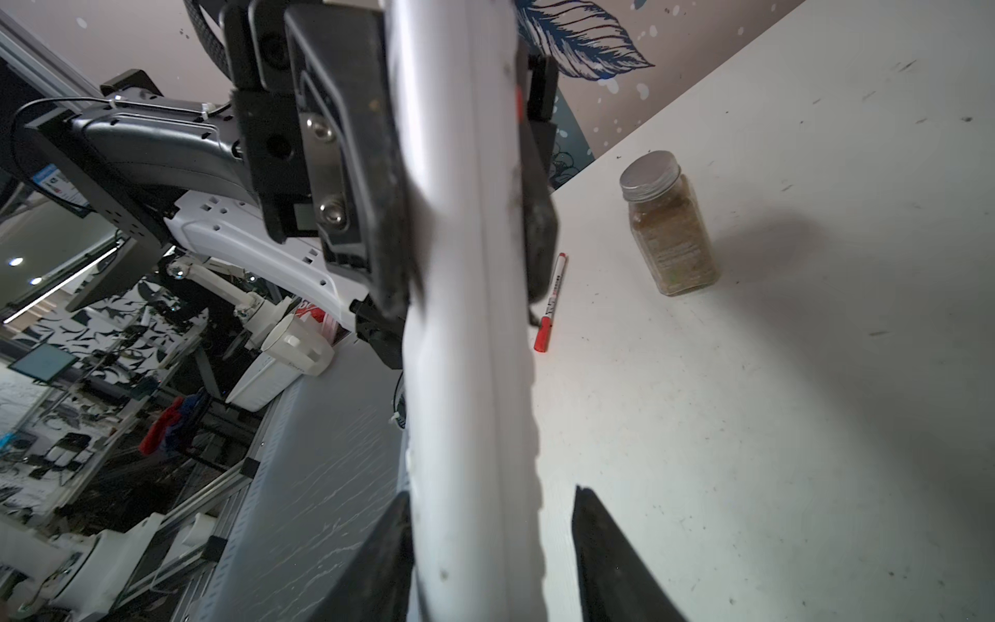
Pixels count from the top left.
[request] What is the Euclidean distance from the gripper fingertips to the spice jar at (669, 231)?
[reply] 253 mm
